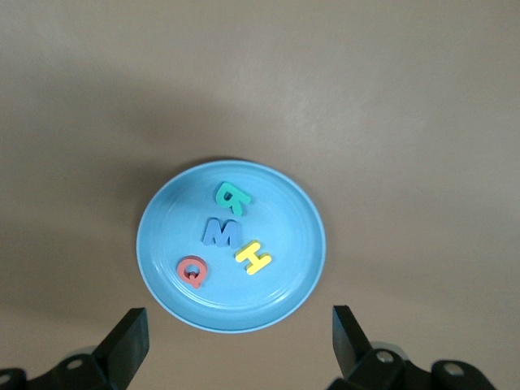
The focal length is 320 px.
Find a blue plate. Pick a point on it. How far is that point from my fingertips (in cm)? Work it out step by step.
Where the fingertips would meet: pixel (241, 310), depth ≈ 16.4 cm
Blue plate: pixel (236, 301), depth ≈ 36.2 cm
Ahead = object depth - fingertip depth = 36.2 - 16.4 = 19.8 cm
Right of the fingertips ≈ -1.9 cm
Down from the fingertips ≈ 6.1 cm
Distance = √(ahead² + right² + down²) = √(19.8² + (-1.9)² + 6.1²) = 20.8 cm
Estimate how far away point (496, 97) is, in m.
0.33
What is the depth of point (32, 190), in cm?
32.5
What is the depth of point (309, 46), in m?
0.30
